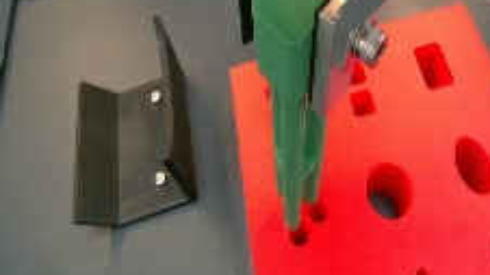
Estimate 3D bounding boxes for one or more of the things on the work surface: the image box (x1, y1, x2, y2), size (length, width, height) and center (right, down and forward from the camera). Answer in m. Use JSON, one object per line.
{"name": "black metal bracket", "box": [74, 17, 197, 227], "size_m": [0.115, 0.106, 0.067], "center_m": [-0.109, -0.007, 0.336]}

